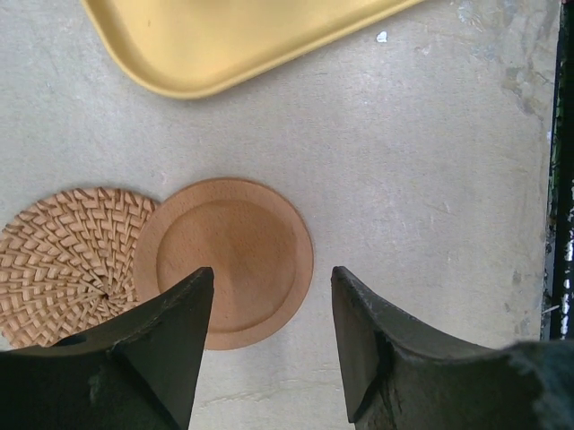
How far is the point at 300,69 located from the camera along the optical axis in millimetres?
170

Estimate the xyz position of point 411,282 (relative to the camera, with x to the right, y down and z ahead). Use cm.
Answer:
(7.0, 3.8, 20.4)

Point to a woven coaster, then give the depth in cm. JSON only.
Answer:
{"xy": [67, 264], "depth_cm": 17.5}

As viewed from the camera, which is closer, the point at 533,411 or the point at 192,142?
the point at 533,411

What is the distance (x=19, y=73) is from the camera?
15.5cm

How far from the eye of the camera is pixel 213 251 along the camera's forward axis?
0.18 metres

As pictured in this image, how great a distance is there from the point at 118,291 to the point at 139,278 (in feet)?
0.04

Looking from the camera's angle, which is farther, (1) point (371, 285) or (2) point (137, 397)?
(1) point (371, 285)

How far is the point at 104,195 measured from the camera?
170mm

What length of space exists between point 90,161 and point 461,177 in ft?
0.64

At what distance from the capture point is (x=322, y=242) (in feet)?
0.63

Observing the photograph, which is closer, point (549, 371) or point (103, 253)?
point (549, 371)

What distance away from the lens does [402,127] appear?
0.601 feet

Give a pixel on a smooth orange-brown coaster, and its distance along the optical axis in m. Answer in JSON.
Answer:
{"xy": [229, 255], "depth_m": 0.182}

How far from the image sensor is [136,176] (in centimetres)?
17.1

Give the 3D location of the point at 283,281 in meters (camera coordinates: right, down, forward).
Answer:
(-0.004, 0.035, 0.190)

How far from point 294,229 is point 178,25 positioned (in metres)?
0.11

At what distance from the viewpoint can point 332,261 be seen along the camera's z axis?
19.5 centimetres

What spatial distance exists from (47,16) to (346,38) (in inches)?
5.33
